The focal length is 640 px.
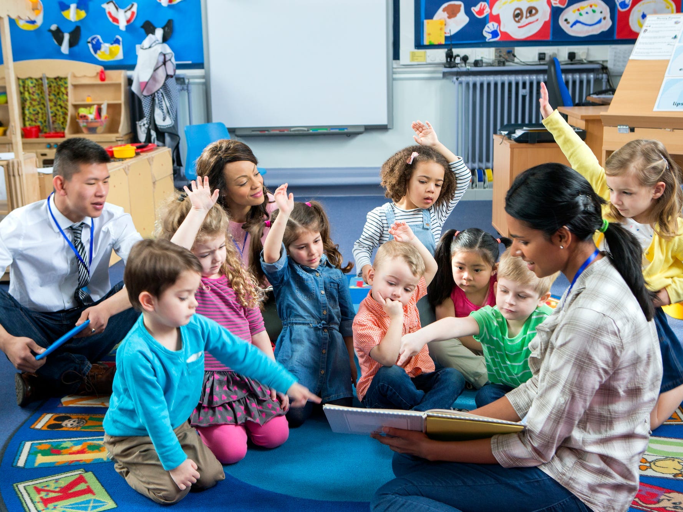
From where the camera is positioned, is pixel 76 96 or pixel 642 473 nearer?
pixel 642 473

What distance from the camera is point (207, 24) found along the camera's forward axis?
556 centimetres

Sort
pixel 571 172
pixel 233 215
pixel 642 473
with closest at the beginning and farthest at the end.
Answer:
pixel 571 172 < pixel 642 473 < pixel 233 215

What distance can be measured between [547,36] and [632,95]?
256cm

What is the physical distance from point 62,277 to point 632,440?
193cm

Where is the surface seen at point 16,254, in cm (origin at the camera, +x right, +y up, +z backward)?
(-114, 1, -225)

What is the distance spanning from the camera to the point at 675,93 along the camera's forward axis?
3002 mm

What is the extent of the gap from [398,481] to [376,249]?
6.19 ft

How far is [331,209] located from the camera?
17.0 ft

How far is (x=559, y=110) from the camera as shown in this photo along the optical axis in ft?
14.3

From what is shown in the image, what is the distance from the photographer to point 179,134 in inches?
229

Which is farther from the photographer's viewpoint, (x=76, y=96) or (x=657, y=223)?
(x=76, y=96)

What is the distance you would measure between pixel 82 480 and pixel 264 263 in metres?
0.78

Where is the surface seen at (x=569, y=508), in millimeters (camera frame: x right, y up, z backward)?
(442, -490, -1245)

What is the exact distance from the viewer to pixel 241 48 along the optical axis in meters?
5.61

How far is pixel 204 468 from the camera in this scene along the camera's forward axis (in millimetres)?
1686

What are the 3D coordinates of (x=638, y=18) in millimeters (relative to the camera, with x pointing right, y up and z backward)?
(2471, 1980, -5352)

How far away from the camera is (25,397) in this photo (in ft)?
7.14

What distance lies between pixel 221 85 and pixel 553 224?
4898 mm

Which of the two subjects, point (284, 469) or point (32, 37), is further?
point (32, 37)

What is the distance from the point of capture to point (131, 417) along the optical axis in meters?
1.63

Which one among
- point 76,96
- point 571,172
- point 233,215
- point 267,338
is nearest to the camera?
point 571,172

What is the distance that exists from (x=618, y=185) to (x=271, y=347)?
48.1 inches
